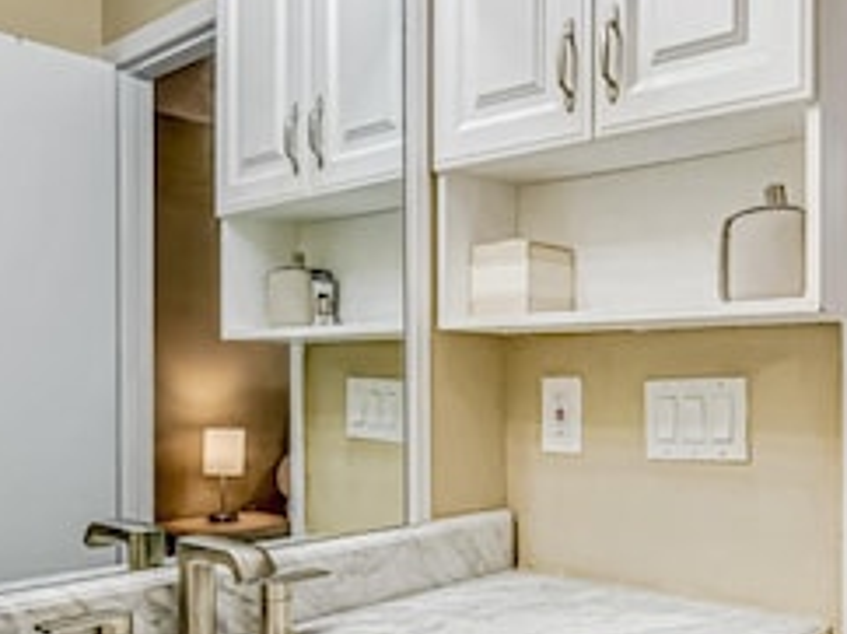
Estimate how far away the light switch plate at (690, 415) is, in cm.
154.8
